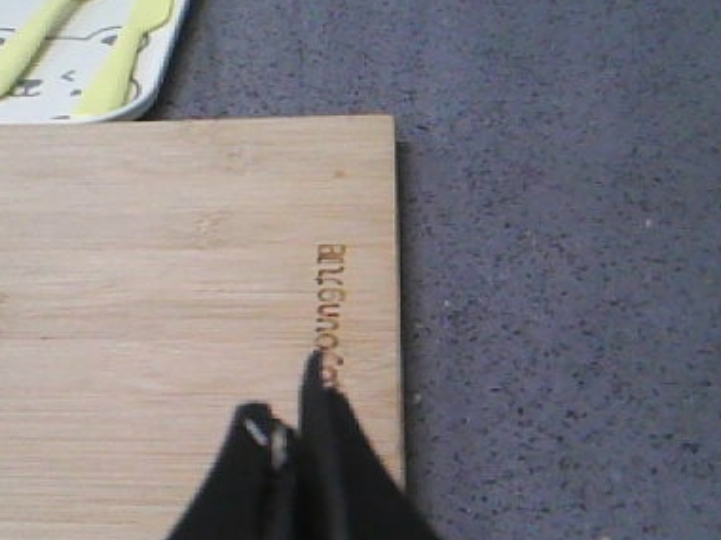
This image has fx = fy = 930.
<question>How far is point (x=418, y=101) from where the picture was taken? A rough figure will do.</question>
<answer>436 mm.</answer>
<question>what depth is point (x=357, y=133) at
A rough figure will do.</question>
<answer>389 mm.</answer>
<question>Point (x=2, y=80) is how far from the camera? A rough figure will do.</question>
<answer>439 mm.</answer>
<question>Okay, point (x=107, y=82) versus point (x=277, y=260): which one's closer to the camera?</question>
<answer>Point (x=277, y=260).</answer>
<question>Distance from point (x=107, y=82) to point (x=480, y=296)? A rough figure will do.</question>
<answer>216 mm.</answer>
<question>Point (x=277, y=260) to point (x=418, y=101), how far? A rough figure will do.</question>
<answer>139 mm.</answer>
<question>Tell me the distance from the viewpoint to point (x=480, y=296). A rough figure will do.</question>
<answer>342 mm.</answer>
